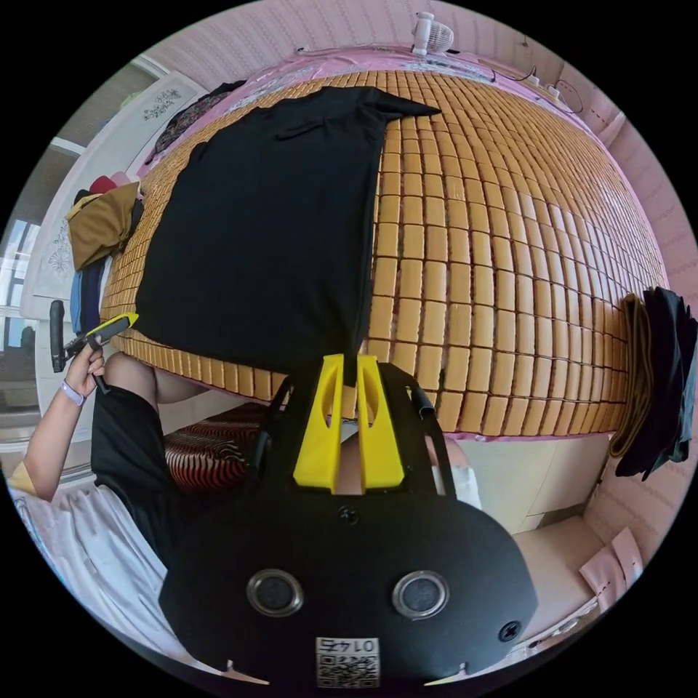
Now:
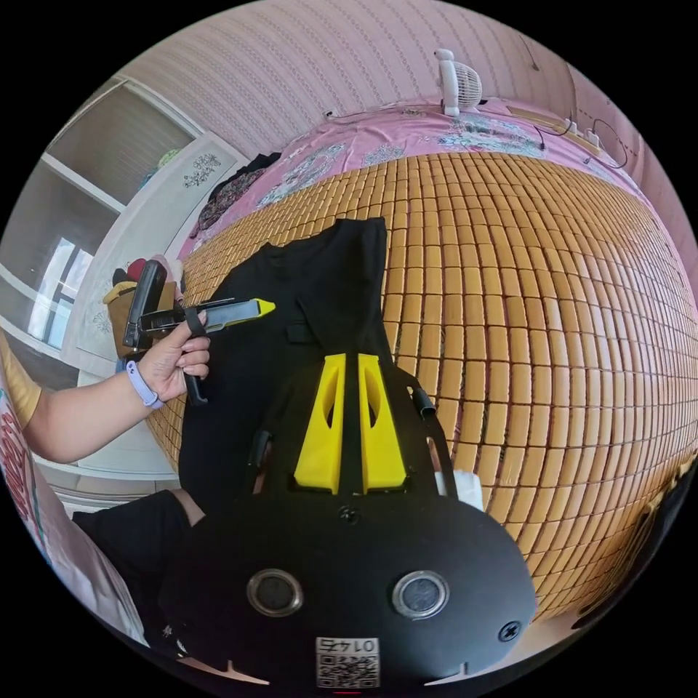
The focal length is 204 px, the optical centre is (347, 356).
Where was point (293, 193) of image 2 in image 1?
[262, 97]
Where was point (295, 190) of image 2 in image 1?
[264, 95]
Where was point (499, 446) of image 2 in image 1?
[440, 177]
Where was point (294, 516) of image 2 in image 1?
on the gripper
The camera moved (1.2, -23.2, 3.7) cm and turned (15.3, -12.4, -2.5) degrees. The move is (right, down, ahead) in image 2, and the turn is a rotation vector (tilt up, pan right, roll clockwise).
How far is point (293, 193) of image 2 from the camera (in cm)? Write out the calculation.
In image 1: (262, 97)
Lens distortion: too large to triangulate
Depth by eye ≈ 47.7 cm
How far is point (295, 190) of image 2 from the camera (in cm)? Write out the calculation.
In image 1: (264, 95)
Lens distortion: too large to triangulate
Depth by eye ≈ 47.9 cm
